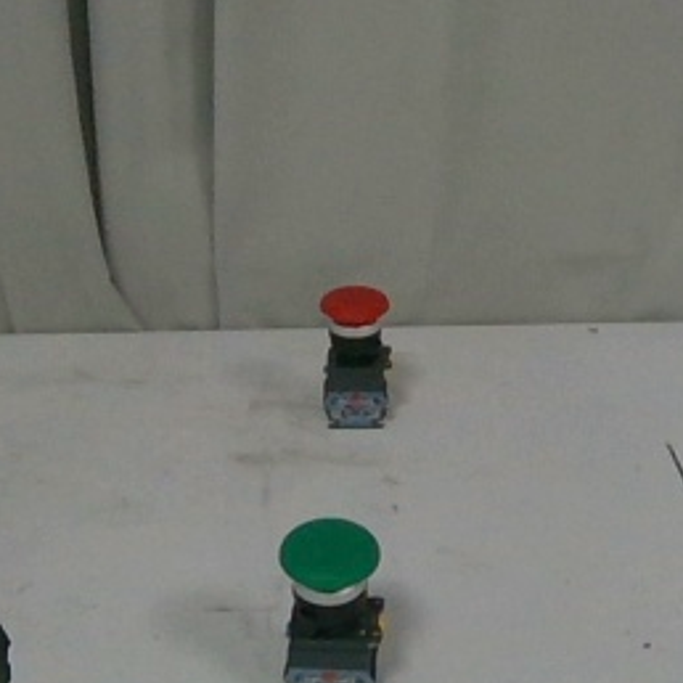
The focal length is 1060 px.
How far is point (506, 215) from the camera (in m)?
0.656
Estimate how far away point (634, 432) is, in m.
0.599
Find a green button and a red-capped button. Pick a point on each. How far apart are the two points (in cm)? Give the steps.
Green button: pixel (326, 554), depth ≈ 41.1 cm
Red-capped button: pixel (350, 308), depth ≈ 57.7 cm
Gap across the image ≈ 10.9 cm
Depth gap = 57.7 − 41.1 = 16.6 cm
Straight-line distance = √(gap across the image² + depth gap²) = √(10.9² + 16.6²) = 19.9 cm
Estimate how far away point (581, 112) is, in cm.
61.4
